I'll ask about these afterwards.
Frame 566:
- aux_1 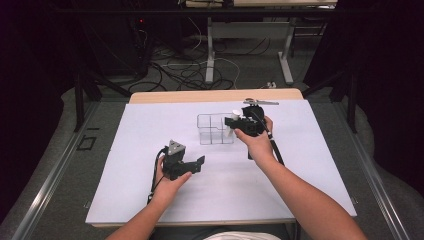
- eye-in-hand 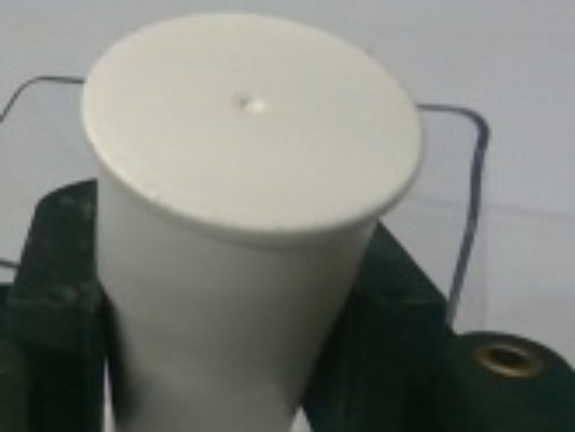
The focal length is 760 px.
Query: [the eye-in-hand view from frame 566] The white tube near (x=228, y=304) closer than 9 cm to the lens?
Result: yes
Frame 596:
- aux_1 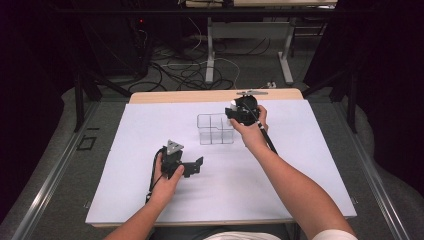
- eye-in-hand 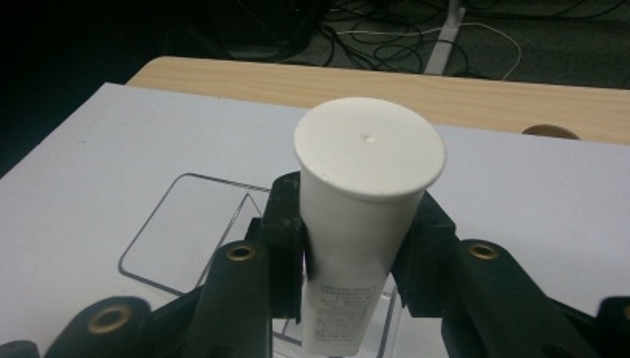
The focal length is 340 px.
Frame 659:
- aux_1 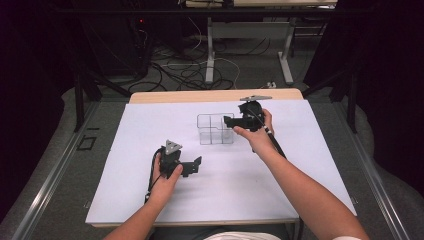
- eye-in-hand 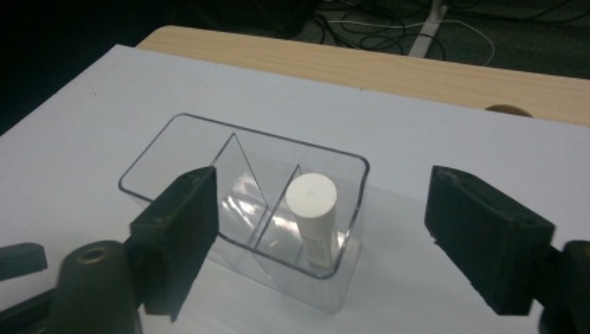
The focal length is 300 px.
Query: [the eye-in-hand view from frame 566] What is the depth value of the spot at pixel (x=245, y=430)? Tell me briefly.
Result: The estimated depth of the spot at pixel (x=245, y=430) from the camera is 8.8 cm.
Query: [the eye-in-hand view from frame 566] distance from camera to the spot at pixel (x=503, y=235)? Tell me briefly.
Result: The distance from the camera to the spot at pixel (x=503, y=235) is 27.6 cm.
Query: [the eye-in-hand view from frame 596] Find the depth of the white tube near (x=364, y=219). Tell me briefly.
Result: The camera is separated from the white tube near (x=364, y=219) by 6.6 cm.
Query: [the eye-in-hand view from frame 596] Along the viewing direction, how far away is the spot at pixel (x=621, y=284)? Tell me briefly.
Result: From where the picture was taken, the spot at pixel (x=621, y=284) is about 20.8 cm away.
